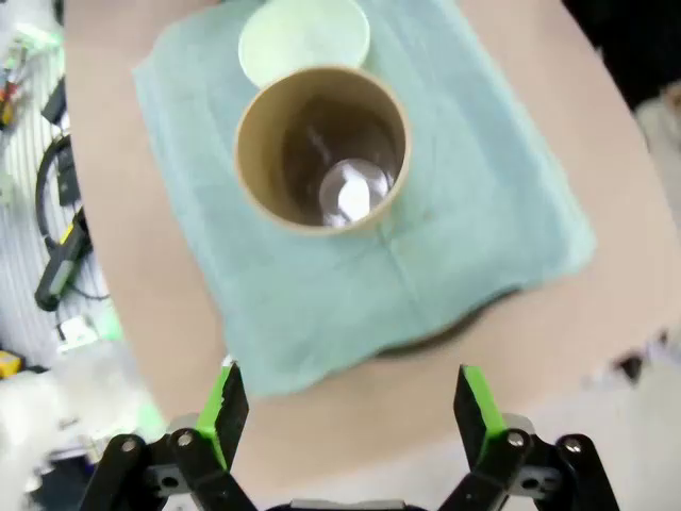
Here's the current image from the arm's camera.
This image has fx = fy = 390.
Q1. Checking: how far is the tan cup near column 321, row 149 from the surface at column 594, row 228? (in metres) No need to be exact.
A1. Around 0.26 metres, point to point.

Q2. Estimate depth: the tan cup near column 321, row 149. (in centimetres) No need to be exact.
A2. I'd say 28 centimetres.

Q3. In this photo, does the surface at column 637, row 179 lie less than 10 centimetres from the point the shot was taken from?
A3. No.

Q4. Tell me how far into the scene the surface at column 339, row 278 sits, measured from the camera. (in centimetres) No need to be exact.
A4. 34 centimetres from the camera.

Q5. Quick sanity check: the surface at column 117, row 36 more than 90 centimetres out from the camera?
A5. No.

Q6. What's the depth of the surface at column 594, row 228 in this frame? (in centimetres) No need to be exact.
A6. About 31 centimetres from the camera.

